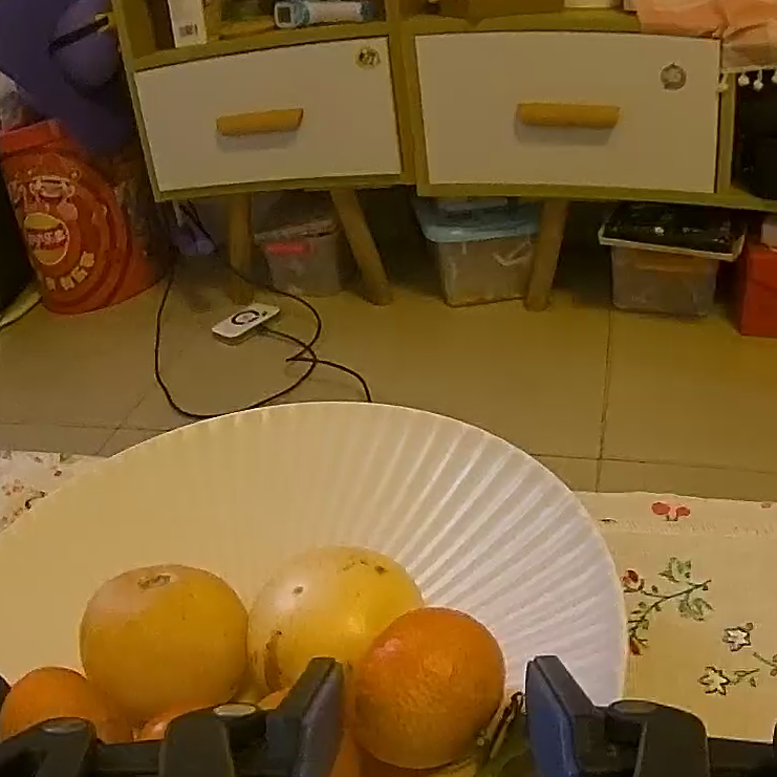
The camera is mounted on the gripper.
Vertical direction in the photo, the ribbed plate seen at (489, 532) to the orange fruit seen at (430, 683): down.
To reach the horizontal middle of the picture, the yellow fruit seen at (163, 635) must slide right.
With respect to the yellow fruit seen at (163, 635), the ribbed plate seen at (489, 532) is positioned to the right in the frame.
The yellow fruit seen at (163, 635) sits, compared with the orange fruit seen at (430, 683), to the left in the photo.
